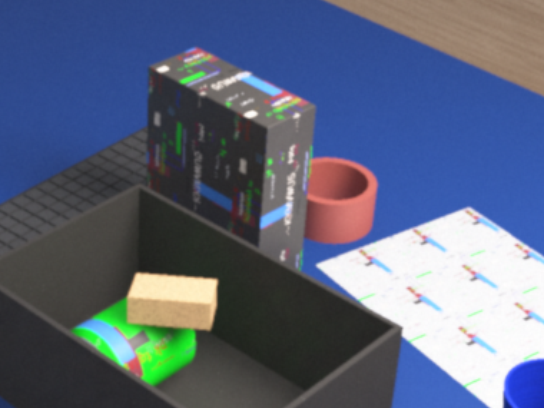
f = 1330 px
### The box seen at (x=231, y=149): less than 2 feet from camera?
No

### Would you say the spot at pixel (x=98, y=381) lies more than 2.6 feet from where the camera is?
Yes

### What's the distance to the spot at pixel (x=216, y=50) from the camera position?
Its depth is about 5.7 feet.

### How far does the spot at pixel (x=380, y=307) lie from the point of view of this shot?
Somewhere near 4.3 feet.

### What's the camera's distance to the spot at pixel (x=222, y=183)?
4.1 feet.

### How far does the spot at pixel (x=457, y=324) lie from the point of view of this shot?
The camera is 4.2 feet from the spot at pixel (x=457, y=324).

### Please tell me the depth of the spot at pixel (x=388, y=311) as seen from the camera.
It's about 4.2 feet away.

### What's the distance to the spot at pixel (x=281, y=377) from the camera position?
I'd say 3.9 feet.

